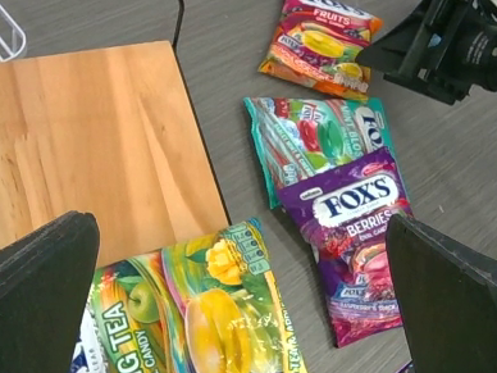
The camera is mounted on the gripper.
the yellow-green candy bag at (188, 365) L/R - Left
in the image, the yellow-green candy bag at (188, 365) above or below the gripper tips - Below
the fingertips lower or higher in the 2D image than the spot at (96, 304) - Higher
